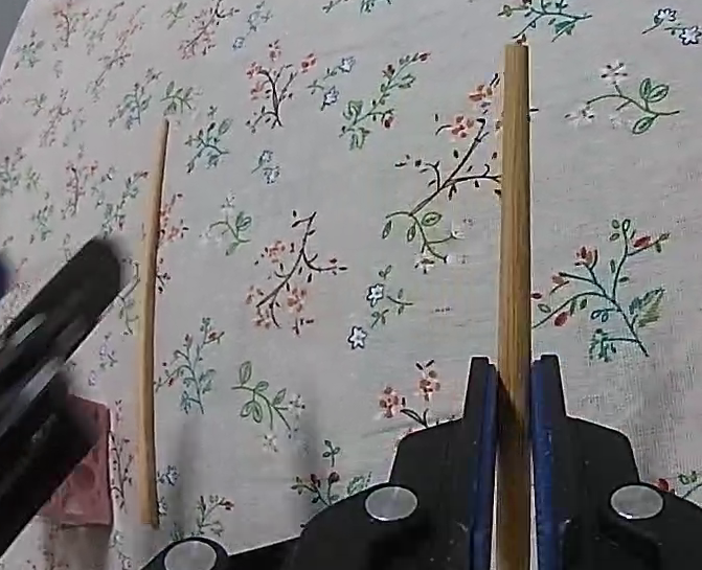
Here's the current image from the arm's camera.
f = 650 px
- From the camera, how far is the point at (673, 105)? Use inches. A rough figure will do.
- From the viewpoint of this photo, the point at (673, 105) is 8 in away.
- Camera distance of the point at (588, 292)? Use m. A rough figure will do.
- The point at (588, 292) is at a depth of 0.20 m.
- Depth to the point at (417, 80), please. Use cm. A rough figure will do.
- Relative to the camera, the point at (417, 80) sits at a depth of 27 cm.
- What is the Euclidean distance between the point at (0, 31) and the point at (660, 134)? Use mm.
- Measured in 3D, the distance from the point at (0, 31) to the point at (660, 134) is 811 mm.
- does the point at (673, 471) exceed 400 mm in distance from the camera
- nope
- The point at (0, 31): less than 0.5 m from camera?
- nope
